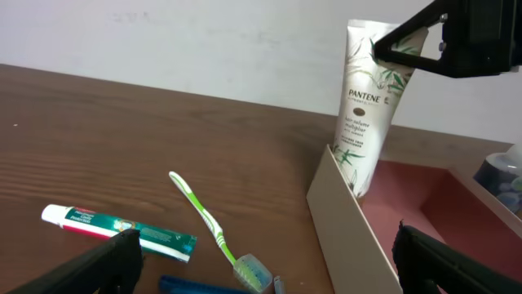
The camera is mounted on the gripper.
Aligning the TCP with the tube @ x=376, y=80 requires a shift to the right.
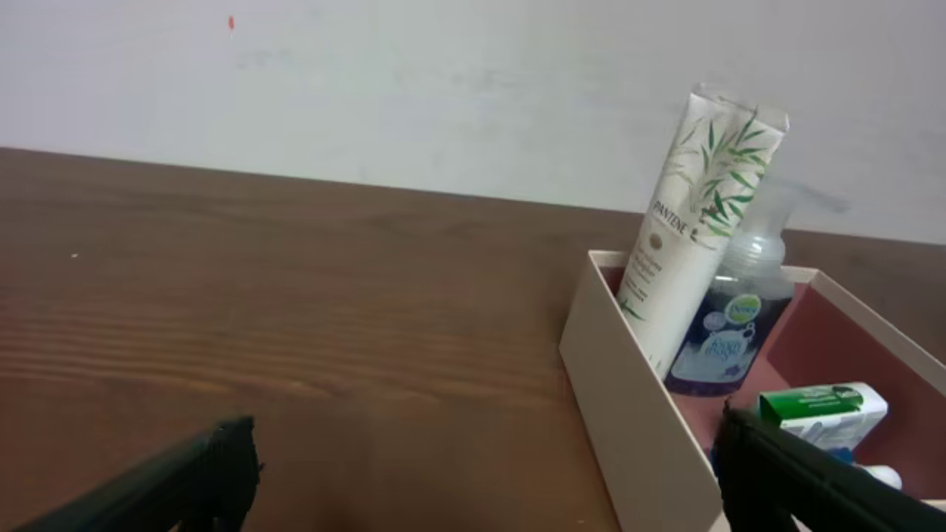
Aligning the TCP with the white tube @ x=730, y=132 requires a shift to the right.
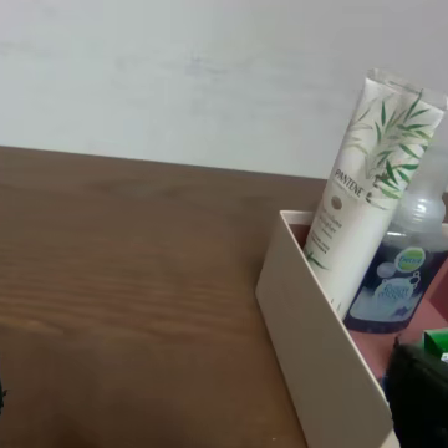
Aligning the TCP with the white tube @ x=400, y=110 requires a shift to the right.
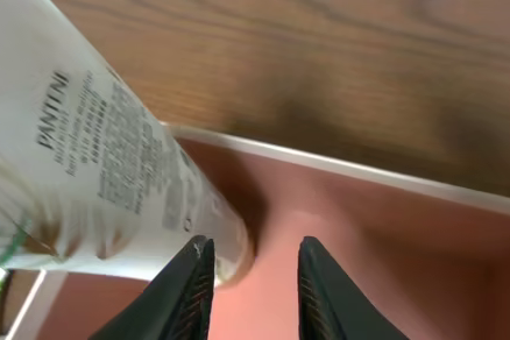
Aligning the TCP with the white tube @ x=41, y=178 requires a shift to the left.
